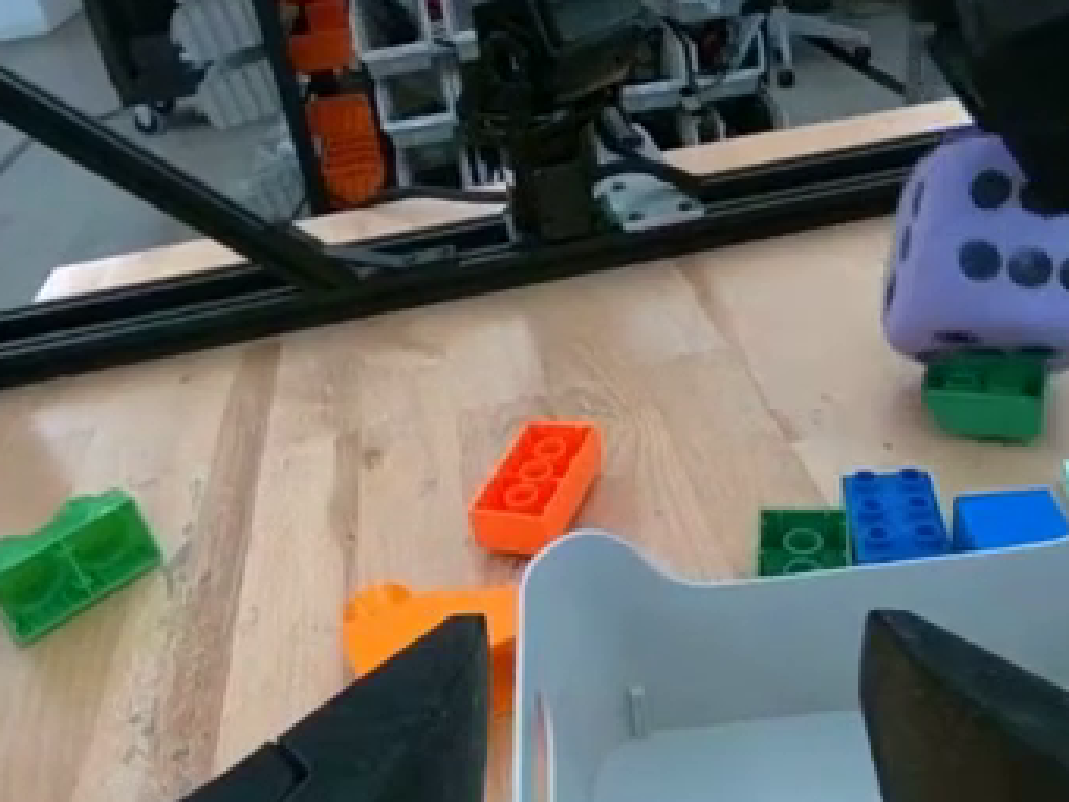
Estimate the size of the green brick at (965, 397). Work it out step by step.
Physical span ≈ 4.7 cm
Edge pixels: (922, 397), (1045, 397)
Span in pixels = 1045 − 922 = 123 px
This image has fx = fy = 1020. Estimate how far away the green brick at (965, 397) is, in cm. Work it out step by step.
Depth = focal length × physical span ÷ span in pixels = 1020 × 4.7 ÷ 123 = 39.0 cm
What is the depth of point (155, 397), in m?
0.548
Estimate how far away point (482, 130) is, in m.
0.575
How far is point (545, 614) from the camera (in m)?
0.260
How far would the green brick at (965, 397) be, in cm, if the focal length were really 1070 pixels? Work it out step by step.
Depth = focal length × physical span ÷ span in pixels = 1070 × 4.7 ÷ 123 = 40.9 cm
